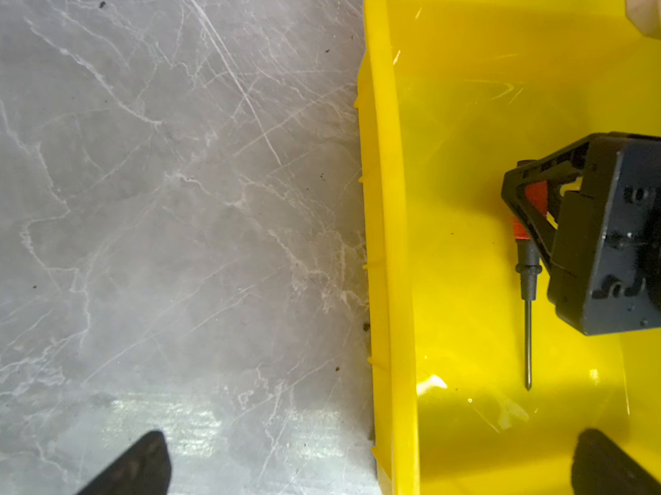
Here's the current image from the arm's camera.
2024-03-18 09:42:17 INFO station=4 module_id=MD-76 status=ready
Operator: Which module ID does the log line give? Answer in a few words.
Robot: MD-76
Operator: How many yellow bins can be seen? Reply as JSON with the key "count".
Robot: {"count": 1}
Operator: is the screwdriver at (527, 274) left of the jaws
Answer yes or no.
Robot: no
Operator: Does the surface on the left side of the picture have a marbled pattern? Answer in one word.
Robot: Yes
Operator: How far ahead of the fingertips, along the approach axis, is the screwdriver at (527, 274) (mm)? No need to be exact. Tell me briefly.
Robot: 145 millimetres more.
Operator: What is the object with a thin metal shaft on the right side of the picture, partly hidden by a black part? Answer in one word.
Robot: Screwdriver
